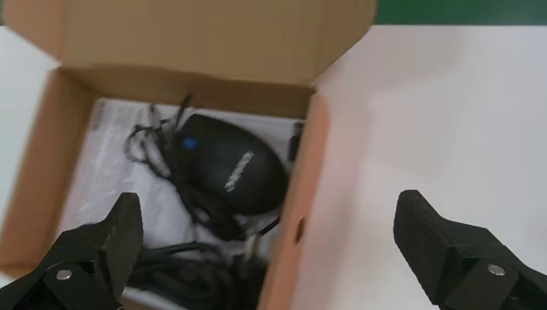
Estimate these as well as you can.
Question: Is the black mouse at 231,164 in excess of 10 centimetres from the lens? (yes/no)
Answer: Yes

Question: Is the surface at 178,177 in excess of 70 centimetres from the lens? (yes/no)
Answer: No

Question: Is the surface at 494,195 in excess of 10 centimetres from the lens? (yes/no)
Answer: Yes

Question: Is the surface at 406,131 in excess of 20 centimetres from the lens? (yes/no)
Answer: Yes

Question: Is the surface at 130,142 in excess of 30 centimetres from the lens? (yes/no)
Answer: Yes

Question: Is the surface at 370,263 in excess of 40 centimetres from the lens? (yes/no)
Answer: No

